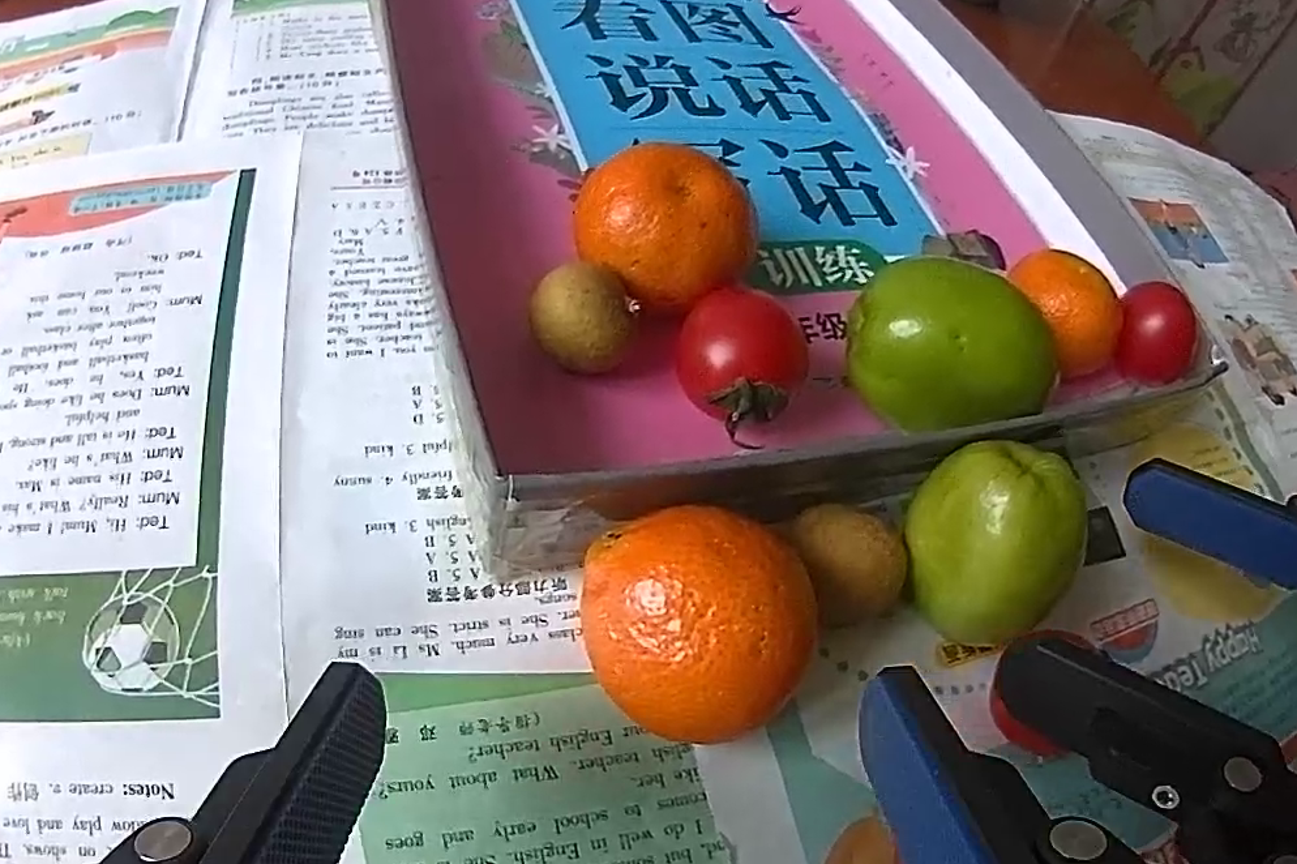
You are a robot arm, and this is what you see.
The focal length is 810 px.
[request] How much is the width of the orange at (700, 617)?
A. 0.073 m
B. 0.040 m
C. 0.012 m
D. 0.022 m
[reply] B
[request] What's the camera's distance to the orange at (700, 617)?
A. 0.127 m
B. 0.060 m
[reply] A
